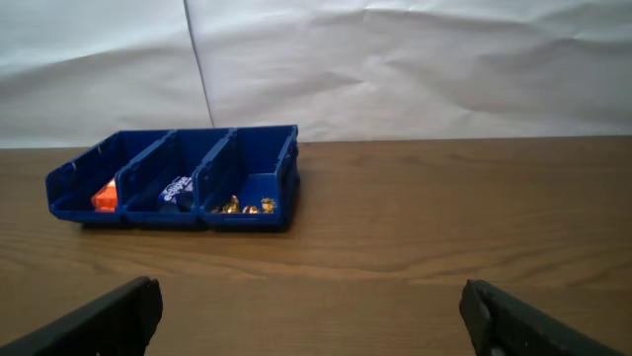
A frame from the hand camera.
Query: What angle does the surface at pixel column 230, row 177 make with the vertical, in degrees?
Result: 2
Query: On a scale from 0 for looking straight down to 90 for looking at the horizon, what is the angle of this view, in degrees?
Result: 61
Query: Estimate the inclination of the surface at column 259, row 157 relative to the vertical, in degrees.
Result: 4
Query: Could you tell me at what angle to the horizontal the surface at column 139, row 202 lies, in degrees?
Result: 84
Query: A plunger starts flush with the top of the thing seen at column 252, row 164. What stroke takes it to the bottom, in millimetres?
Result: 78
